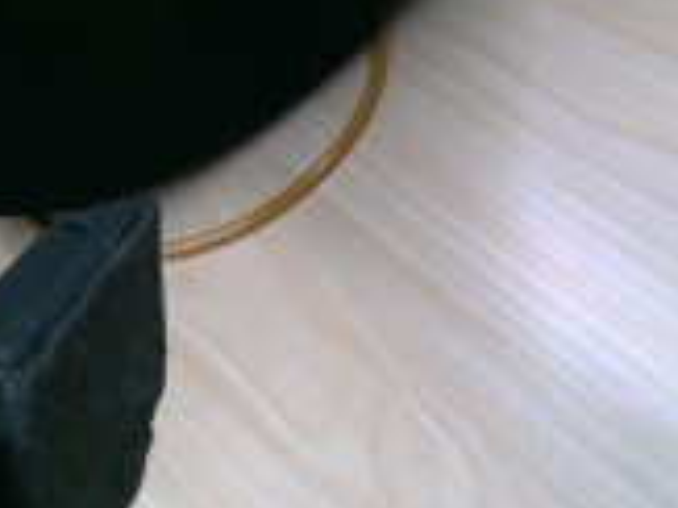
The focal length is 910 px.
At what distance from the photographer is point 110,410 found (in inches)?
3.30

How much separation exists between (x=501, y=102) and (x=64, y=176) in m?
0.148

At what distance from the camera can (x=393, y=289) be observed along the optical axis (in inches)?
10.98

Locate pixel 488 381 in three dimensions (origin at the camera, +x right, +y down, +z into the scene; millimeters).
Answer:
(42, 35, 253)

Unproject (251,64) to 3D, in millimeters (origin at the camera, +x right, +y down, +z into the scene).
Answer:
(-29, -64, 304)

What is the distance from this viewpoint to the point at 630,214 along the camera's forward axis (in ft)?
0.868

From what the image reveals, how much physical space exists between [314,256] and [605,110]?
4.15 inches

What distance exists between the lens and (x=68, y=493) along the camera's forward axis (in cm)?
7.5

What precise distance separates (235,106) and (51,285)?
239 millimetres

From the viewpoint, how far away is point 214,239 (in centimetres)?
30.9

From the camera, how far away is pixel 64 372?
0.074m

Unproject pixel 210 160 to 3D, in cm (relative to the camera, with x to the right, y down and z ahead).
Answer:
(-4.7, -3.5, 33.4)

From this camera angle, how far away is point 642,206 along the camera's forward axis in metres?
0.264

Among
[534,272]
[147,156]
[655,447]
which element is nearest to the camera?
[655,447]

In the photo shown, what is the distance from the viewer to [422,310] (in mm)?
272

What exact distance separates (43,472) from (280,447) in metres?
0.197

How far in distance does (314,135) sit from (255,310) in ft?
0.231

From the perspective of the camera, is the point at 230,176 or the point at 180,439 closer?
the point at 180,439

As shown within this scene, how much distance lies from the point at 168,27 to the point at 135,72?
19 millimetres

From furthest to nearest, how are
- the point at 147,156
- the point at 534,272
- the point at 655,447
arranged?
the point at 147,156
the point at 534,272
the point at 655,447

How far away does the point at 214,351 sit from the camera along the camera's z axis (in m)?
0.289
